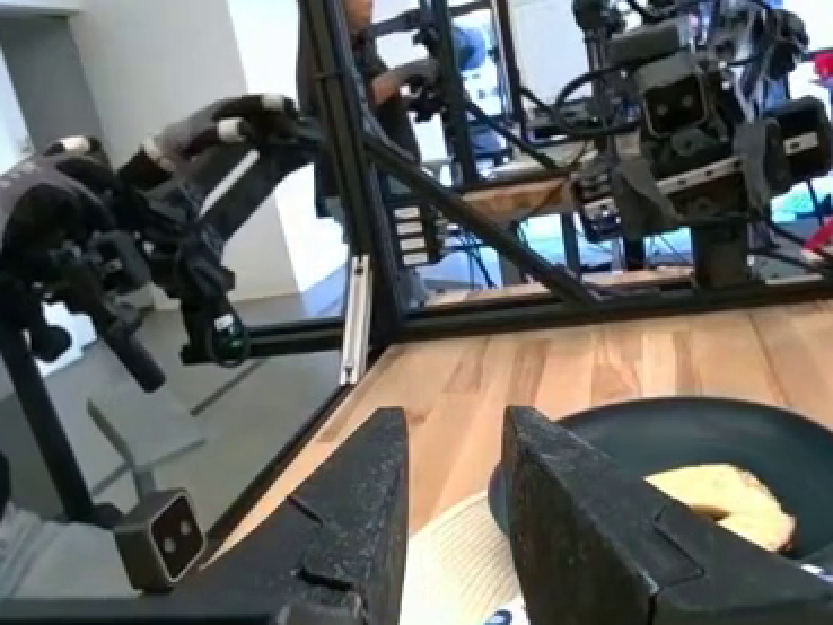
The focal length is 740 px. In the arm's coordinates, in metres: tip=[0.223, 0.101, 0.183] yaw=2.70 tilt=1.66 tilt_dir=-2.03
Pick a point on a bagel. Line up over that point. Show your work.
Bagel: at (716, 490)
Spot straight below the gripper: below the picture
Error right in the picture ≈ 0.126 m
Error up in the picture ≈ 0.258 m
Picture right, in the arm's axes = (cos(yaw), sin(yaw)) = (cos(2.70), sin(2.70)) = (-0.904, 0.427)
Picture up, in the arm's axes = (-sin(yaw), cos(yaw)) = (-0.427, -0.904)
Move = error right * picture right + error up * picture up = 0.126 * (-0.904, 0.427) + 0.258 * (-0.427, -0.904) = (-0.224, -0.179) m
Target = tip + move = (0.223, 0.101) + (-0.224, -0.179) = (-0.001, -0.078) m
Length of the move = sqrt((-0.224)^2 + (-0.179)^2) = 0.287 m
Lined up before the move (within 0.02 m)? 0.287 >= 0.02, so no
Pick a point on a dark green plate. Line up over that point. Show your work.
Dark green plate: at (658, 434)
Spot straight below the gripper: below the picture
Error right in the picture ≈ 0.118 m
Error up in the picture ≈ 0.337 m
Picture right, in the arm's axes = (cos(yaw), sin(yaw)) = (cos(2.70), sin(2.70)) = (-0.904, 0.427)
Picture up, in the arm's axes = (-sin(yaw), cos(yaw)) = (-0.427, -0.904)
Move = error right * picture right + error up * picture up = 0.118 * (-0.904, 0.427) + 0.337 * (-0.427, -0.904) = (-0.251, -0.254) m
Target = tip + move = (0.223, 0.101) + (-0.251, -0.254) = (-0.028, -0.153) m
Length of the move = sqrt((-0.251)^2 + (-0.254)^2) = 0.357 m
Lined up before the move (within 0.02 m)? 0.357 >= 0.02, so no
